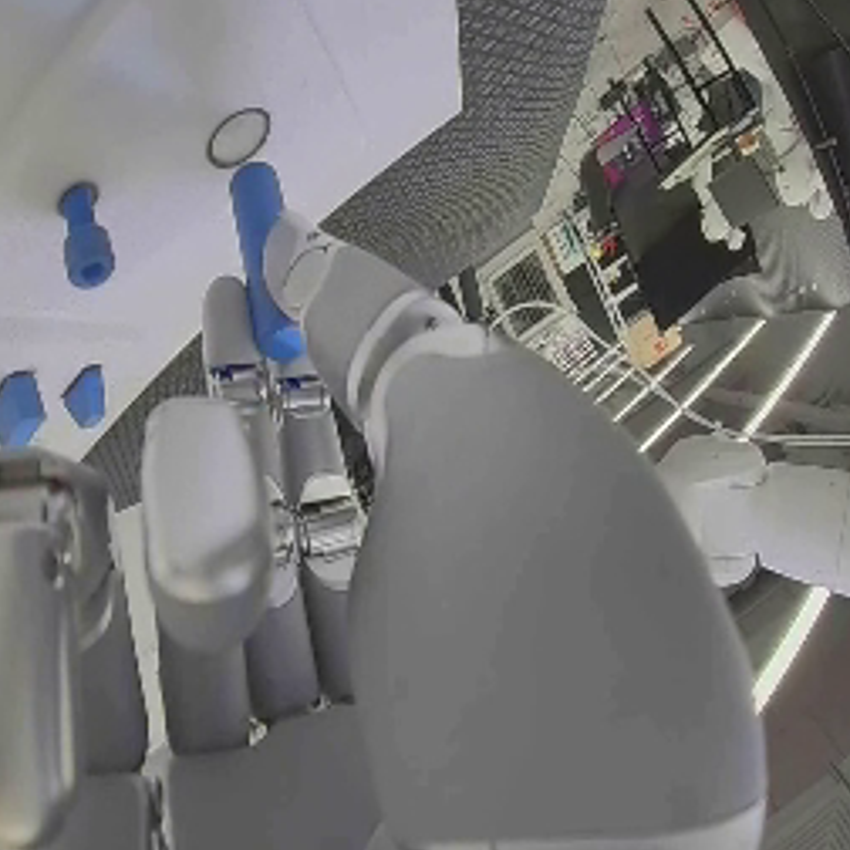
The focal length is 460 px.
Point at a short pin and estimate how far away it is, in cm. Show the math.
Position in the image: (89, 231)
Endpoints: (80, 183), (92, 287)
Apparent span = √((92 − 80)² + (287 − 183)²) = 105 px
True span ≈ 2.5 cm
Distance = focal length × true span / apparent span = 460 × 2.5 / 105 = 11.0 cm
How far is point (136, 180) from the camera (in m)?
0.115
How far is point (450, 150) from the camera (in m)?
0.257
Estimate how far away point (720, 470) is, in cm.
36.9
